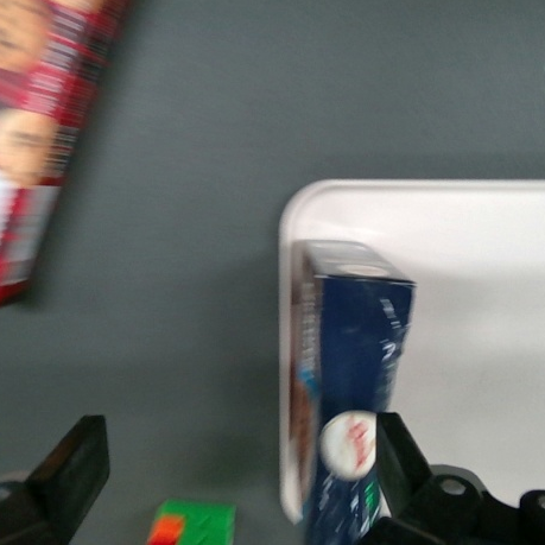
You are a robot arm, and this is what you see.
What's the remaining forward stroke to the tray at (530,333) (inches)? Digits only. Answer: 5.4
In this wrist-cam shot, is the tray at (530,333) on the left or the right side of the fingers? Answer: right
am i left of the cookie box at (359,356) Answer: yes
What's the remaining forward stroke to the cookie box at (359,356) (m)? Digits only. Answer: 0.012
